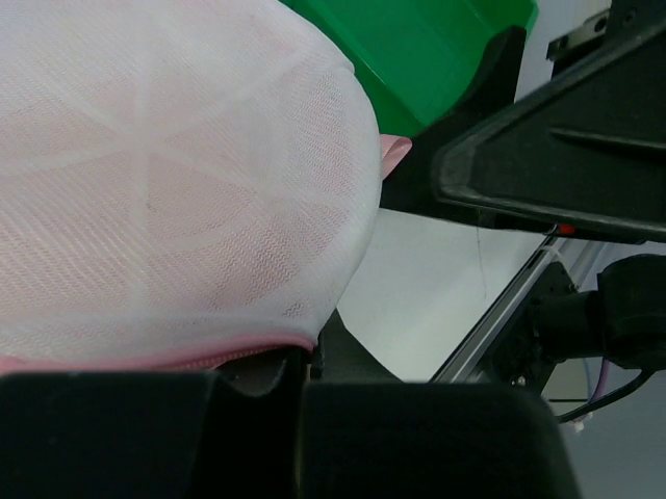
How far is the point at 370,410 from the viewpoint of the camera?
0.105 ft

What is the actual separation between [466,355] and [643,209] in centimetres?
27.5

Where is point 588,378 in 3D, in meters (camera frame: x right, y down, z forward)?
(0.296, 0.146, 0.463)

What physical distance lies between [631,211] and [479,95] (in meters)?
0.10

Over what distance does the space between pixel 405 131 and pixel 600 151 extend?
24.0 centimetres

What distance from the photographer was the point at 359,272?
32.7 centimetres

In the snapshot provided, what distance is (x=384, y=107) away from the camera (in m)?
0.33

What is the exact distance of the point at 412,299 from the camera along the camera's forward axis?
352 mm

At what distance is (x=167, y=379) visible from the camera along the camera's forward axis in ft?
0.11

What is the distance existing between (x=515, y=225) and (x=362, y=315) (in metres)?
0.15

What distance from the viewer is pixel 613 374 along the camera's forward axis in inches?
19.35

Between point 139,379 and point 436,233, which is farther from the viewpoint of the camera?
point 436,233

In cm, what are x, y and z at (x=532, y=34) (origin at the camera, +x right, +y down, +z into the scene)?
(27.5, -29.8, 55.2)

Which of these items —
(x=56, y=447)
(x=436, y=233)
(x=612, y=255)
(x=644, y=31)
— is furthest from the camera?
(x=612, y=255)

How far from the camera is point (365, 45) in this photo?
41.4cm

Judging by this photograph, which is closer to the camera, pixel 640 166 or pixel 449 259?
pixel 640 166

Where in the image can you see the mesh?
(208, 208)

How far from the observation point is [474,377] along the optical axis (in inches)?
14.12
